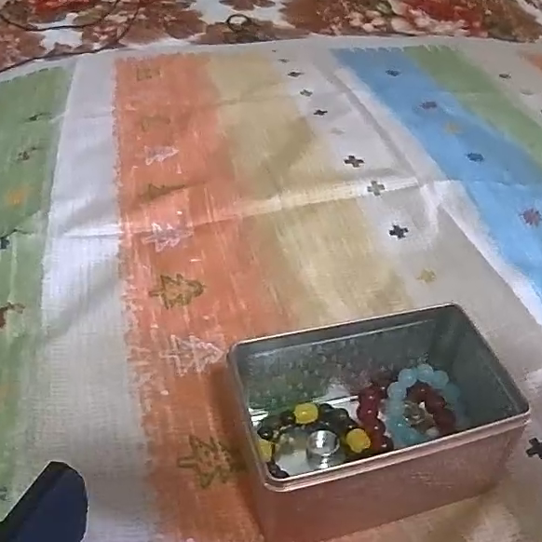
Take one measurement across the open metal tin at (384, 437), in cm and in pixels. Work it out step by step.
True span ~ 11.3 cm
Edge pixels: (351, 322), (407, 517)
Span in the image = sqrt((407 - 351)**2 + (517 - 322)**2) = 203 px
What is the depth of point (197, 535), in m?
0.281
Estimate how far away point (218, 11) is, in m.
0.860
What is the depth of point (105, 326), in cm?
38.4
